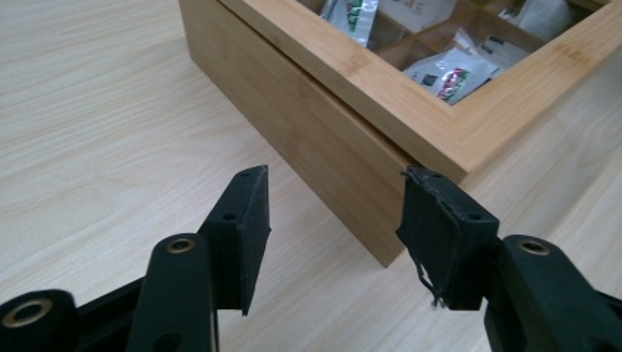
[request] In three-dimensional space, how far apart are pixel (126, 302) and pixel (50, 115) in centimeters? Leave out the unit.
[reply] 22.1
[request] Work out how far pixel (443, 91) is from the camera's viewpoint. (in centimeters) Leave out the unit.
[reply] 16.1
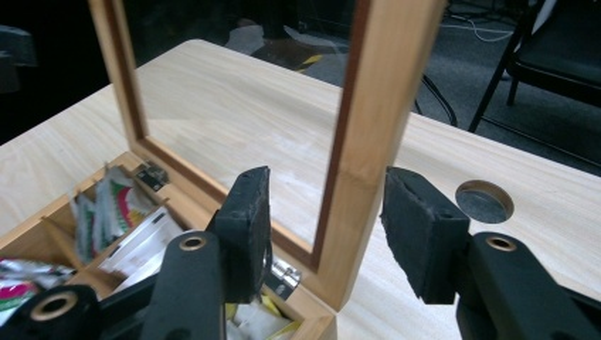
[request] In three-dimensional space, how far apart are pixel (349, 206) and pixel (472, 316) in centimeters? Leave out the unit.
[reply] 7.4
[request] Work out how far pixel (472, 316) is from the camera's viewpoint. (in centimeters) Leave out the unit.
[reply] 6.3
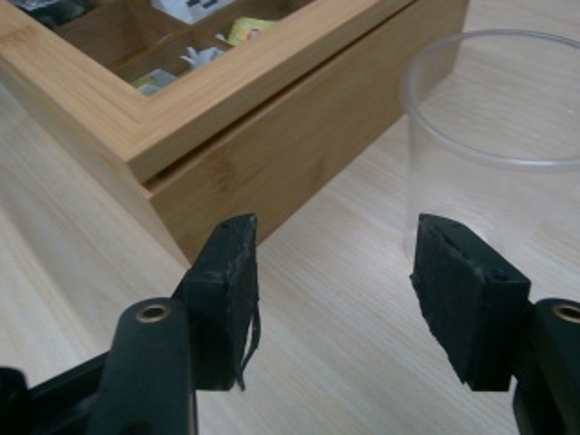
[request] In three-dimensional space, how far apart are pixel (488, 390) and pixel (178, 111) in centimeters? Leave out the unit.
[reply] 12.2
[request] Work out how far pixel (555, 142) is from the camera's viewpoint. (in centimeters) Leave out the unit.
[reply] 13.7
